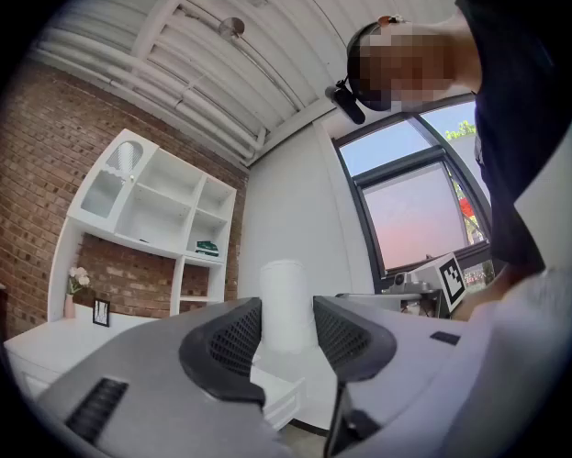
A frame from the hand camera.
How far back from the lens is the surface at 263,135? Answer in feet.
5

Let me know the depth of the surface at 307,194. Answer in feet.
4

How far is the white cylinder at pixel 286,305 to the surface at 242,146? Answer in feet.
6

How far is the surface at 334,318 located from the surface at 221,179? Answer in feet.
6

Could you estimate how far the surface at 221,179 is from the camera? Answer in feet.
5

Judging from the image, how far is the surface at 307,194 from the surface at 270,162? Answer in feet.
3

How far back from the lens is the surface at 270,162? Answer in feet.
5

